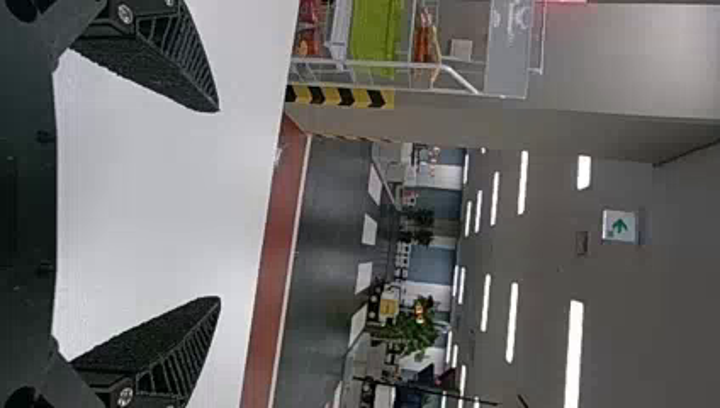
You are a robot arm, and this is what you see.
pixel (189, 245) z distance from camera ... 37.5 centimetres
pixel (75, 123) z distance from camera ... 24.2 centimetres
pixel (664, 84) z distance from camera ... 198.9 centimetres
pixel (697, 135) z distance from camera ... 211.0 centimetres
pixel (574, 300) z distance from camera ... 382.5 centimetres
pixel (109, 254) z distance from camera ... 27.8 centimetres
